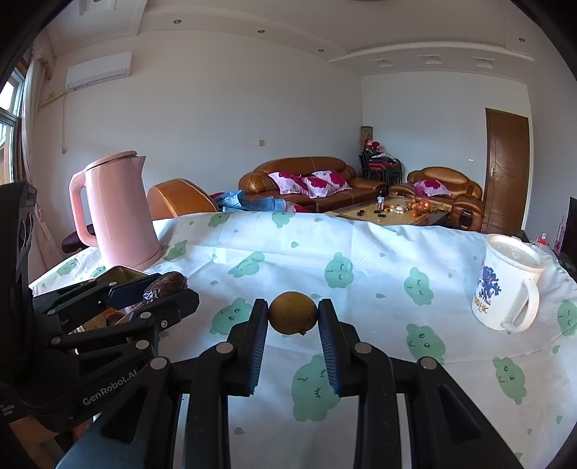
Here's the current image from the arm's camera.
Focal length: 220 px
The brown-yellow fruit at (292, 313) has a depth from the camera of 11 cm.
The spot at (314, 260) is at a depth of 35 cm.
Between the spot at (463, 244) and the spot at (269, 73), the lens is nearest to the spot at (463, 244).
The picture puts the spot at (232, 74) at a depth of 214 cm.
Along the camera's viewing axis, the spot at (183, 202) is 125 cm out.
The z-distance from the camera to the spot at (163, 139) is 194 cm.
